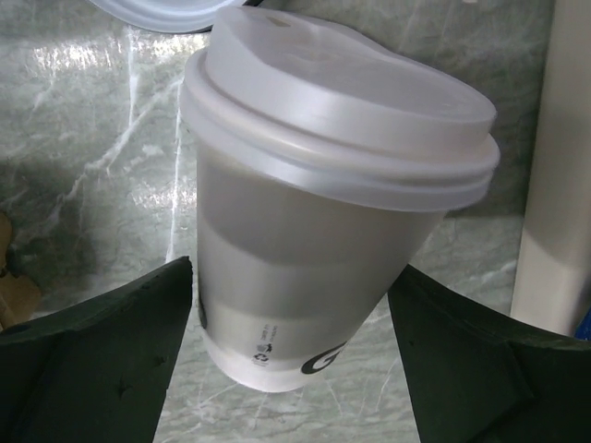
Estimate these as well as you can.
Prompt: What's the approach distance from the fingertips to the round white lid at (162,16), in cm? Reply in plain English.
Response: In the pointing direction, the distance still to close between the jaws and the round white lid at (162,16) is 4.5 centimeters.

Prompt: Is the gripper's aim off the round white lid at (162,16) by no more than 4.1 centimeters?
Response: nope

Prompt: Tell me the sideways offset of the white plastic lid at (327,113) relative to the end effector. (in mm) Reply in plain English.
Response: Measured left/right from the fingertips, the white plastic lid at (327,113) sits 11 millimeters right.

